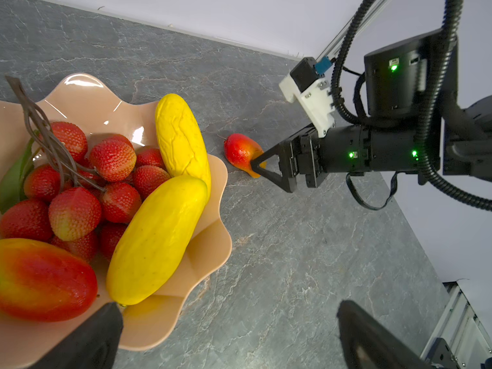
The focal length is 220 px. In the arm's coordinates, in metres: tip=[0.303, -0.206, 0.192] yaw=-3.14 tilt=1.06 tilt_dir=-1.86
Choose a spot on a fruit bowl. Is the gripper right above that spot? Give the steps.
Fruit bowl: pixel (17, 342)
Where the gripper would land: (160, 322)
Gap right in the image: about -0.092 m
Gap up in the image: about -0.011 m
Image right, in the arm's axes = (cos(yaw), sin(yaw)) = (cos(-3.14), sin(-3.14)) = (-1.000, -0.002)
Image up, in the arm's axes = (-sin(yaw), cos(yaw)) = (0.002, -1.000)
Move = gap right * image right + gap up * image up = -0.092 * (-1.000, -0.002) + (-0.011) * (0.002, -1.000) = (0.092, 0.011) m
Goal = tip + move = (0.303, -0.206) + (0.092, 0.011) = (0.395, -0.195) m
Length of the move = sqrt(0.092^2 + 0.011^2) = 0.093 m
Lined up (within 0.02 m)? 0.093 >= 0.02, so no
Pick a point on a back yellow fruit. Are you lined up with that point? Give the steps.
Back yellow fruit: pixel (179, 134)
Where the gripper would land: (160, 322)
Gap right in the image: about -0.011 m (measured parallel to the ground, though from here the point appears right of the landing spot)
Gap up in the image: about 0.163 m
Image right, in the arm's axes = (cos(yaw), sin(yaw)) = (cos(-3.14), sin(-3.14)) = (-1.000, -0.002)
Image up, in the arm's axes = (-sin(yaw), cos(yaw)) = (0.002, -1.000)
Move = gap right * image right + gap up * image up = -0.011 * (-1.000, -0.002) + 0.163 * (0.002, -1.000) = (0.011, -0.163) m
Goal = tip + move = (0.303, -0.206) + (0.011, -0.163) = (0.314, -0.369) m
Length of the move = sqrt(0.011^2 + (-0.163)^2) = 0.163 m
Lined up (within 0.02 m)? 0.163 >= 0.02, so no
